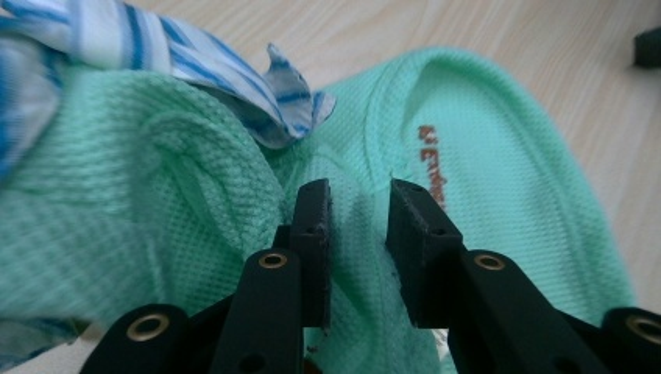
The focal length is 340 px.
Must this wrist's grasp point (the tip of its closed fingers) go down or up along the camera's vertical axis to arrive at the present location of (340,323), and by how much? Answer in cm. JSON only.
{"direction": "down", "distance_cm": 3.3}

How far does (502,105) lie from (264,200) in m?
0.124

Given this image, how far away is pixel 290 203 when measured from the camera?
109 mm

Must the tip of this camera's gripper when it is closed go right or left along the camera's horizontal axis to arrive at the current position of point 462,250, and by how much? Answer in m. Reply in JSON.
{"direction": "right", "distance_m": 0.018}

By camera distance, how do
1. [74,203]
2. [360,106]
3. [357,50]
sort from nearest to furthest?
[74,203] < [360,106] < [357,50]

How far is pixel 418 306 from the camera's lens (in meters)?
0.075

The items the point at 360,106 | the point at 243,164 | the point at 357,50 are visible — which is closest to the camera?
the point at 243,164

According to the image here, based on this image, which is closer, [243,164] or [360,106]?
[243,164]

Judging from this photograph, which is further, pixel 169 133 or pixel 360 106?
pixel 360 106

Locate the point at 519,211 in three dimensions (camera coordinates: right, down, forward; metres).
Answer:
(0.073, 0.010, 0.128)

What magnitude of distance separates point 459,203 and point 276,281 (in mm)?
87

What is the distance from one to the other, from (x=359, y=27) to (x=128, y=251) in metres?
0.148

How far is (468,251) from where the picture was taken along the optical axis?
0.236ft

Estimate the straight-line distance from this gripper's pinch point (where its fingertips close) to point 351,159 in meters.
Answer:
0.023

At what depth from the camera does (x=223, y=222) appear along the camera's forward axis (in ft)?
0.321

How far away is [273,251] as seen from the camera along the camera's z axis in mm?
74

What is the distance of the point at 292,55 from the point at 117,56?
3.87 inches

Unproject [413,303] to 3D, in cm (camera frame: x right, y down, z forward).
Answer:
(1.9, 2.7, 7.7)

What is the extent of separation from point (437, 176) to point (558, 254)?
5.1 centimetres

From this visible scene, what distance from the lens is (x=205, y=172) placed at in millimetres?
96

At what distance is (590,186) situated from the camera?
146 millimetres

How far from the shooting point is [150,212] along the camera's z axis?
83mm

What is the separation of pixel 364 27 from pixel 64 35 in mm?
130

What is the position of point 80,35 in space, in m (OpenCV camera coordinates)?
(-0.061, -0.037, 0.082)

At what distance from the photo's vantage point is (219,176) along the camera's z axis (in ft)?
0.315

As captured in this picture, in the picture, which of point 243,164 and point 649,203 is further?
point 649,203

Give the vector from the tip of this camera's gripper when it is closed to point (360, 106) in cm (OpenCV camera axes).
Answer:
(0.2, -3.9, 2.4)
